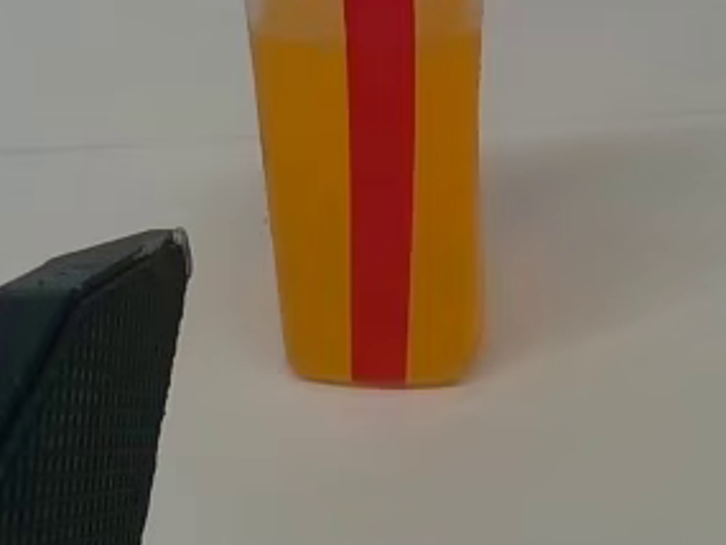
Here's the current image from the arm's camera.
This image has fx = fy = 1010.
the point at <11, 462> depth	2.6 inches
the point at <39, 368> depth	2.8 inches
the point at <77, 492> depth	3.0 inches
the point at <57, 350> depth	2.8 inches
